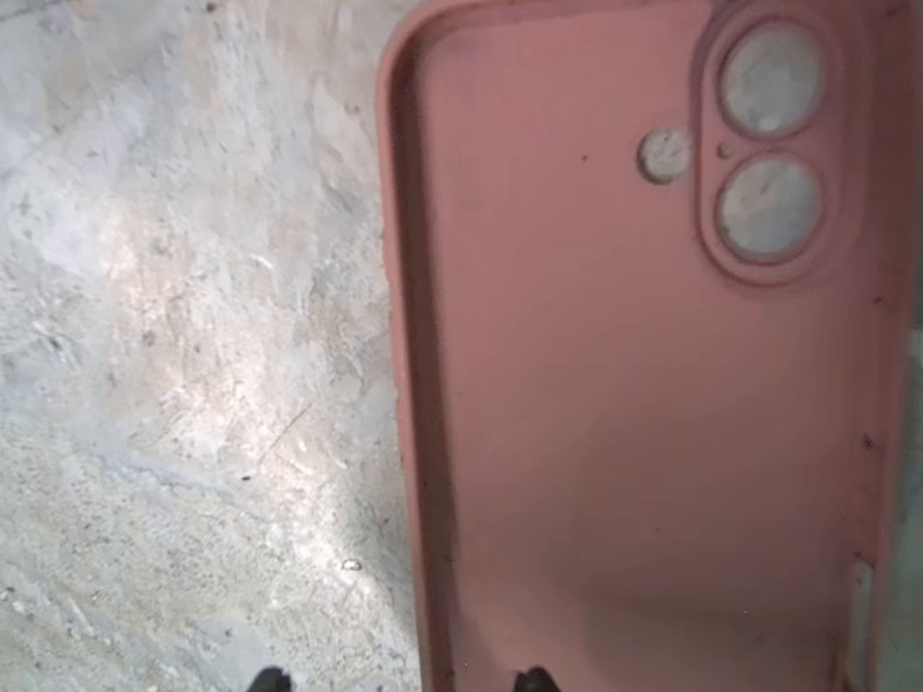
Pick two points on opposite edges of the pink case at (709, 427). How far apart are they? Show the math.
Real size ≈ 8.2 cm
Endpoints: (401, 442), (905, 419)
Size in the image = √((905 - 401)² + (442 - 419)²) = 505 px
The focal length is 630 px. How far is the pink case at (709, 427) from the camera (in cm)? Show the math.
Distance = focal length × real size / size in the image = 630 × 8.2 / 505 = 10.2 cm
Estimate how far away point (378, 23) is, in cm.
10.0
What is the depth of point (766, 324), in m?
0.10
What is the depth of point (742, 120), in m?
0.10
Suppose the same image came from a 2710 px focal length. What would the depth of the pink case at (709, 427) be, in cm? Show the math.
Distance = focal length × real size / size in the image = 2710 × 8.2 / 505 = 44.0 cm
